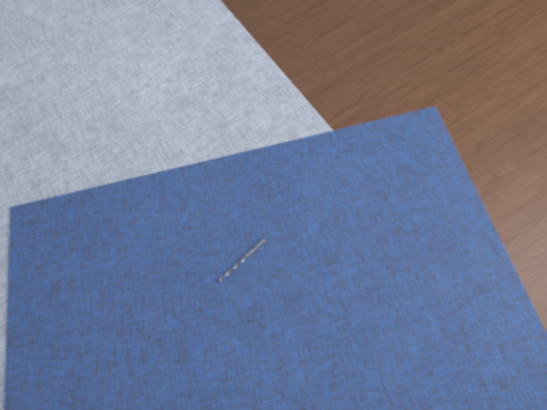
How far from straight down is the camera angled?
around 22 degrees
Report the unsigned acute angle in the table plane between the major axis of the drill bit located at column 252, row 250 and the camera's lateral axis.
around 42 degrees
